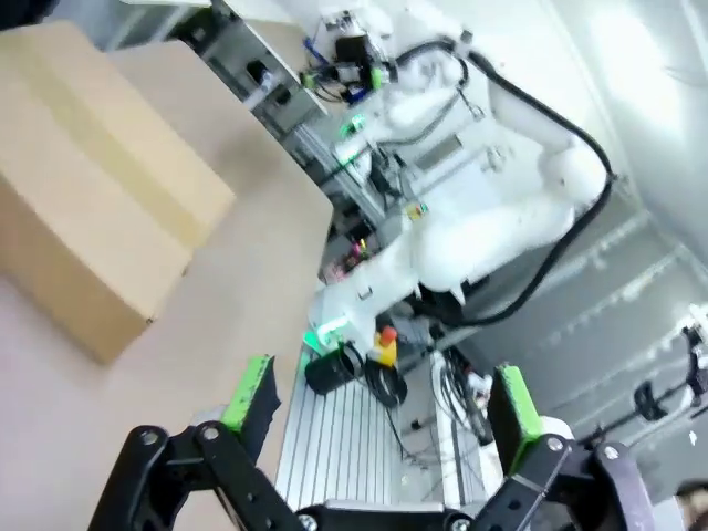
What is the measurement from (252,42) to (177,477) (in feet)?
10.23

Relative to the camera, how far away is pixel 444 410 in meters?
1.10

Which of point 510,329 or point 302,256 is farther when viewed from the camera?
point 510,329

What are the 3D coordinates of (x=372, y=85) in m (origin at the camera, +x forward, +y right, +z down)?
(0.606, 0.029, -0.303)

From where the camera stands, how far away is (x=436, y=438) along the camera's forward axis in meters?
1.03

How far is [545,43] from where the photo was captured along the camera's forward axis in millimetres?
2738

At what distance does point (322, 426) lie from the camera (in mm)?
777

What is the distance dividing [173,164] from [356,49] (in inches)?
13.54

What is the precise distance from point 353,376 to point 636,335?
303.0cm

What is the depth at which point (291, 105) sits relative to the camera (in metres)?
2.75

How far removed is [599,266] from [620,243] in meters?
0.34

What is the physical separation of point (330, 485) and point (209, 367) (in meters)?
0.40

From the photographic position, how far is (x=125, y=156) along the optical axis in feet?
1.17

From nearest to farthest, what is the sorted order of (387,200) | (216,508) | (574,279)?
1. (216,508)
2. (387,200)
3. (574,279)

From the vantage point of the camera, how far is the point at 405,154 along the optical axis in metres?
2.77

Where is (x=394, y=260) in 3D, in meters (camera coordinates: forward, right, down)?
(0.855, 0.085, -0.024)

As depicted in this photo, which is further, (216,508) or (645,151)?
(645,151)

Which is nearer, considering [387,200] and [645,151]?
[387,200]

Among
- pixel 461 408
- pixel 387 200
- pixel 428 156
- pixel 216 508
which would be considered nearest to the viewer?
pixel 216 508

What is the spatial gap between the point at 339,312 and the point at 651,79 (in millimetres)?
3137

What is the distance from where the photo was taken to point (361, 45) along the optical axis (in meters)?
0.56

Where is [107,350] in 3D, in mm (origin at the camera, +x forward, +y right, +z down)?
(326, -234, 74)

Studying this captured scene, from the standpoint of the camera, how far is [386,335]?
1.02 metres
